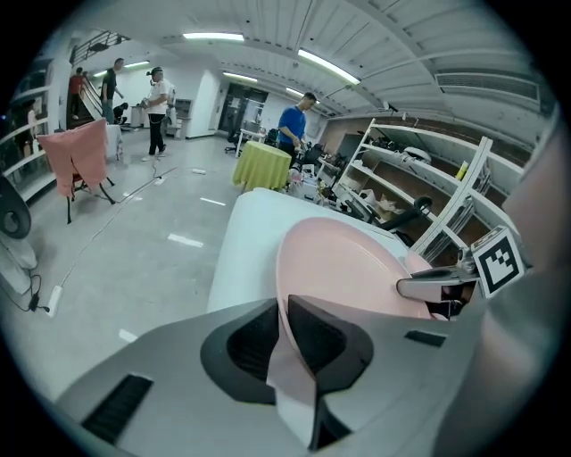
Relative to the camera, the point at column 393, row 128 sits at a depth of five feet.
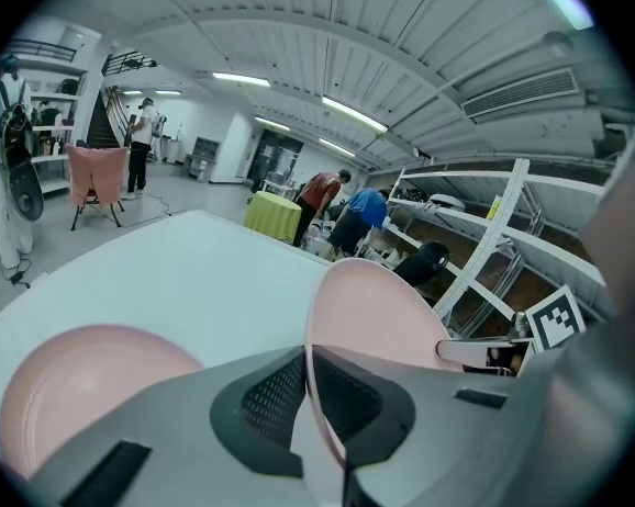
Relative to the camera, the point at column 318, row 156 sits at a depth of eighteen feet.
